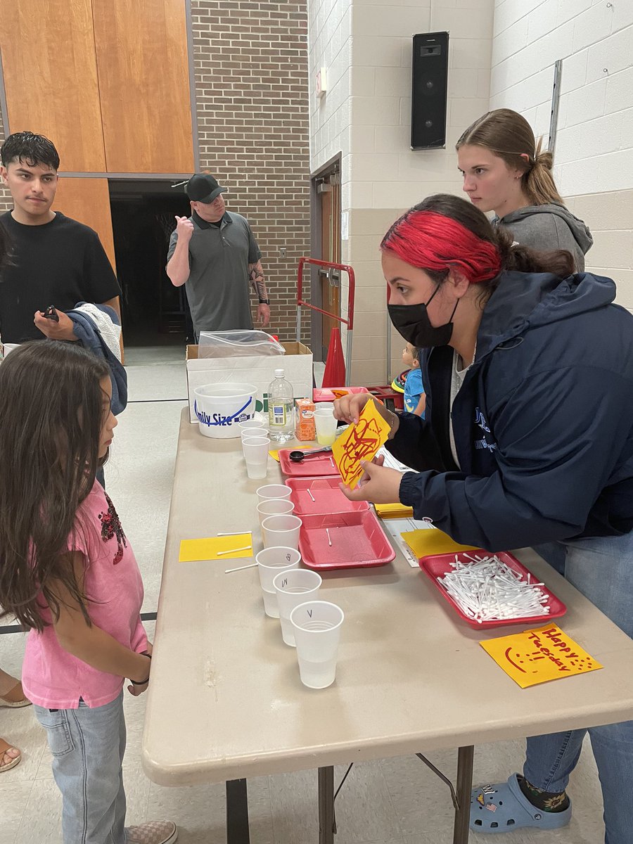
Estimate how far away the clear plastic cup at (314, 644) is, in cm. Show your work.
Edges: (320, 600), (308, 688)
Physical span ~ 14.7 cm
Apparent span = sqrt((320 - 308)**2 + (688 - 600)**2) = 89 px
Focal length ~ 610 px
Distance from the camera = focal length * physical span / apparent span = 610 * 14.7 / 89 = 100.8 cm
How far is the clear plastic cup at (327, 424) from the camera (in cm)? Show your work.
Edges: (325, 402), (328, 445)
Physical span ~ 15.4 cm
Apparent span = sqrt((328 - 325)**2 + (445 - 402)**2) = 43 px
Distance from the camera = focal length * physical span / apparent span = 610 * 15.4 / 43 = 218.5 cm
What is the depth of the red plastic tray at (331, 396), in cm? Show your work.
Edges: (312, 395), (368, 392)
Physical span ~ 23.5 cm
Apparent span = sqrt((368 - 312)**2 + (395 - 392)**2) = 56 px
Distance from the camera = focal length * physical span / apparent span = 610 * 23.5 / 56 = 256.0 cm
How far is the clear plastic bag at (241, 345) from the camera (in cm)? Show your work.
Edges: (198, 352), (284, 348)
Physical span ~ 37.6 cm
Apparent span = sqrt((284 - 198)**2 + (352 - 348)**2) = 86 px
Distance from the camera = focal length * physical span / apparent span = 610 * 37.6 / 86 = 266.7 cm
